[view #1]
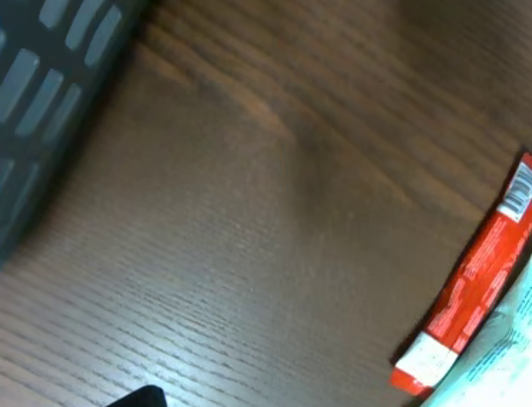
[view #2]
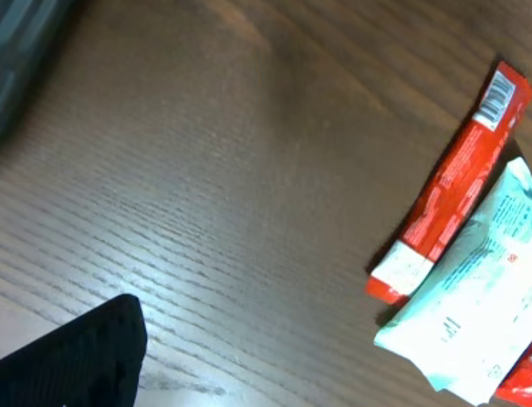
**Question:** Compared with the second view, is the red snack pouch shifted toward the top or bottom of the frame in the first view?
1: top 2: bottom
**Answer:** 2: bottom

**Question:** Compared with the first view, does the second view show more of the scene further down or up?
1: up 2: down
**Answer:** 2: down

